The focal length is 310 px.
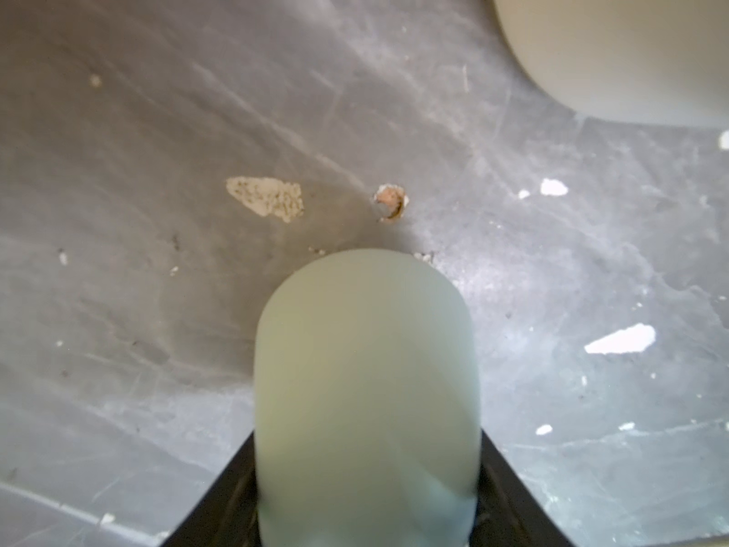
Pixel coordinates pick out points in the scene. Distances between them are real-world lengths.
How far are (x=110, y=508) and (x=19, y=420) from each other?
0.165ft

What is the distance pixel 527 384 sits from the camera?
0.12m

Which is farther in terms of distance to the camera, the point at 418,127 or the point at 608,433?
the point at 608,433

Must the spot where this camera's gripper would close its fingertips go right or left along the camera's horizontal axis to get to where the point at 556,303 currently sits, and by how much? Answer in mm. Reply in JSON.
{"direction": "right", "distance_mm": 69}

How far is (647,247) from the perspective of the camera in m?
0.10

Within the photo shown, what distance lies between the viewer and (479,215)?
0.10 meters

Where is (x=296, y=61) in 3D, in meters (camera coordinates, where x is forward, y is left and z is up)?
(0.078, 0.018, 0.051)

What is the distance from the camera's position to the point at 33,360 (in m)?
0.10

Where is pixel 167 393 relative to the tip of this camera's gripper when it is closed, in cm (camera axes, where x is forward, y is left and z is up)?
(1.5, 7.0, 0.7)

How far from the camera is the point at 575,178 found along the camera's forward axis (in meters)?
0.09

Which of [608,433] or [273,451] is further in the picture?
[608,433]

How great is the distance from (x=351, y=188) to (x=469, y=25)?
0.05m

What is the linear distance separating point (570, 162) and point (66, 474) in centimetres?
21.1

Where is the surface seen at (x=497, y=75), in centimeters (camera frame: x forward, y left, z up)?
(8.2, -3.6, 5.0)

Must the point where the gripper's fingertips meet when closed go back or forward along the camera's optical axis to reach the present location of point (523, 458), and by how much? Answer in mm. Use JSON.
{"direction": "forward", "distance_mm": 40}

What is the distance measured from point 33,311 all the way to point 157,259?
0.04 meters

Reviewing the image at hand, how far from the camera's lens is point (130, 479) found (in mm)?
125

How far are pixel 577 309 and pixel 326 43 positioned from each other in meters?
0.11

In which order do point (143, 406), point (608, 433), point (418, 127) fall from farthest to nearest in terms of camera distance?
point (608, 433) → point (143, 406) → point (418, 127)

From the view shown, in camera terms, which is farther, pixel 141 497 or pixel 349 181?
pixel 141 497

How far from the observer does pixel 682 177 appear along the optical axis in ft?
0.31

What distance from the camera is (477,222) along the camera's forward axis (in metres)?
0.10

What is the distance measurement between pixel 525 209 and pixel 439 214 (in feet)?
0.09

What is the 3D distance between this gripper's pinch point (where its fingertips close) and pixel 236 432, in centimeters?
5.5

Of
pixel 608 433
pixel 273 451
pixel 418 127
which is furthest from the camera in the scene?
pixel 608 433

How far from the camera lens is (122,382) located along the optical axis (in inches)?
4.25

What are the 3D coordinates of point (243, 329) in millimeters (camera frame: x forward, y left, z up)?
(104, 41, -18)
